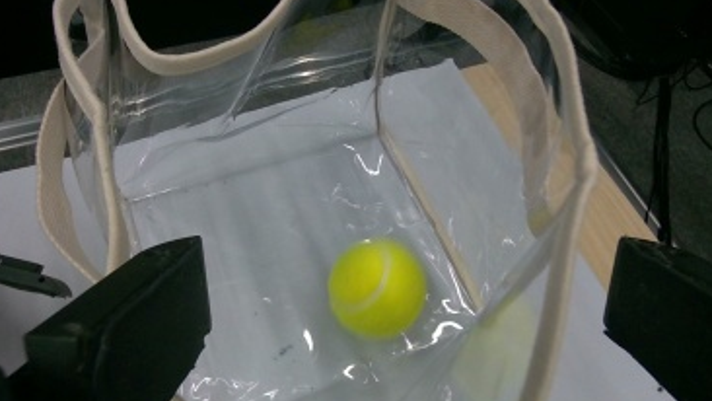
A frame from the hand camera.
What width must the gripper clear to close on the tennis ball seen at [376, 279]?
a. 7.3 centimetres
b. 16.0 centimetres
a.
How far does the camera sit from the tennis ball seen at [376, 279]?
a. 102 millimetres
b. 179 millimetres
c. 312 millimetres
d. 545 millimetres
c.
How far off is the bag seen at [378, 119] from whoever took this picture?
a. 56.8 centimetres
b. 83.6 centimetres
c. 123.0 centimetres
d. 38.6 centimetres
d.
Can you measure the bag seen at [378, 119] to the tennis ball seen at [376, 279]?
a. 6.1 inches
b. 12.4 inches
a.
